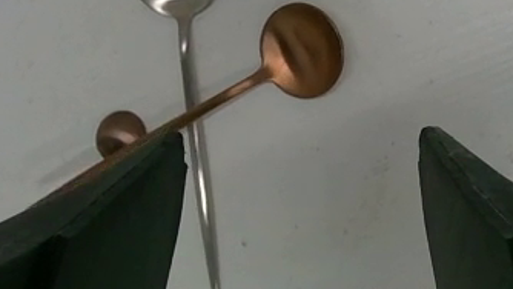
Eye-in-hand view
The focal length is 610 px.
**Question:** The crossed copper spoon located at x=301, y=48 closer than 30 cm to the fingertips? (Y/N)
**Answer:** Y.

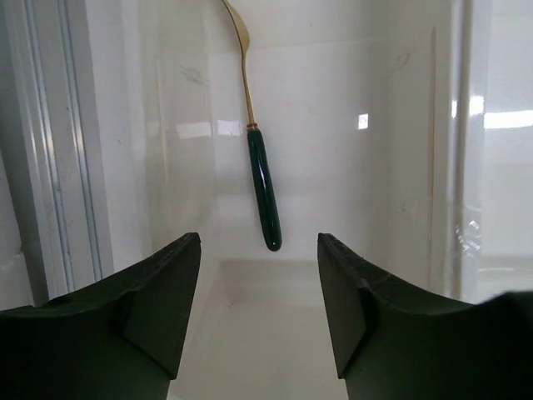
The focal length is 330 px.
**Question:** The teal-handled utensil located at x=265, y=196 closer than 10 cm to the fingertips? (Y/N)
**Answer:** Y.

